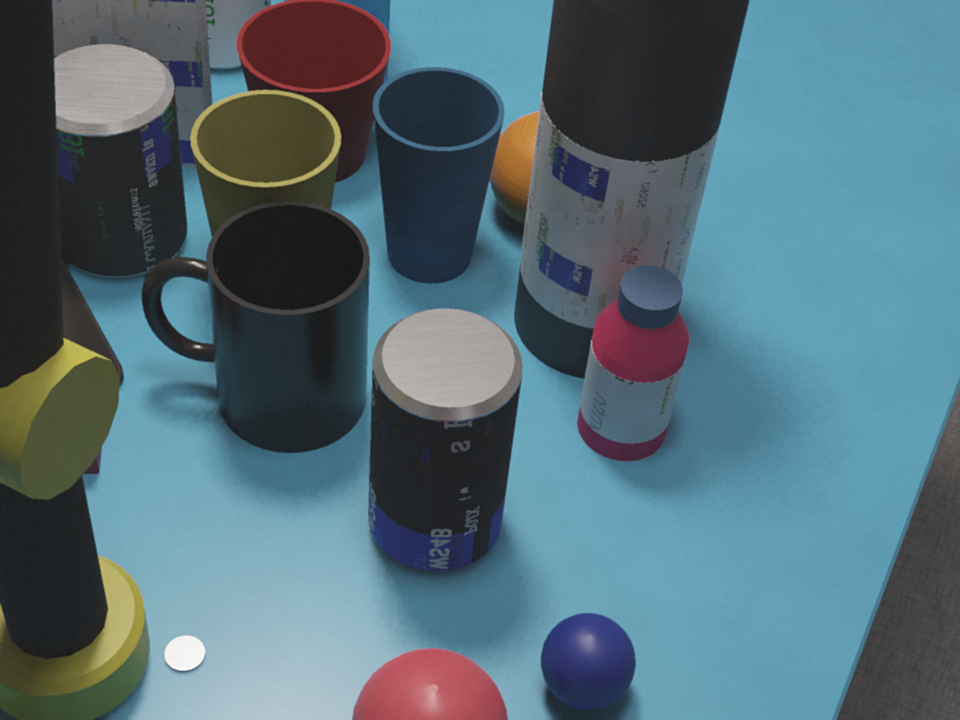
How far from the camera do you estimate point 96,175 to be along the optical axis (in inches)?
31.57

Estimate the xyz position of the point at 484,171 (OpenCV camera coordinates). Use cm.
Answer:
(0.2, -10.0, 82.2)

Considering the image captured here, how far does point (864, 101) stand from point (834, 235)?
137 mm

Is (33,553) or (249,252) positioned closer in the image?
(33,553)

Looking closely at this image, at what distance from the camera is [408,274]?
34.47 inches

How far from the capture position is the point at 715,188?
3.116 feet

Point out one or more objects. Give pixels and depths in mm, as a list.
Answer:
- ball (588, 661): 674 mm
- cup (435, 178): 808 mm

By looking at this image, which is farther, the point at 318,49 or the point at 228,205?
the point at 318,49

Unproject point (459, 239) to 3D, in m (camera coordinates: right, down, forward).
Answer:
(-0.011, -0.066, 0.854)

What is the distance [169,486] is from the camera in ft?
2.53

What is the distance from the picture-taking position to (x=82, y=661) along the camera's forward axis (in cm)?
66.2

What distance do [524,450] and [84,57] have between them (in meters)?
0.31

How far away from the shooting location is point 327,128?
2.620ft

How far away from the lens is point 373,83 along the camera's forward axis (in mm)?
877

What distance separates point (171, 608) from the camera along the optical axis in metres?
0.72

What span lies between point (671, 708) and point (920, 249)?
36.0 cm

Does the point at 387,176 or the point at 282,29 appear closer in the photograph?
the point at 387,176

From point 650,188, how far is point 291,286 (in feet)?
0.65
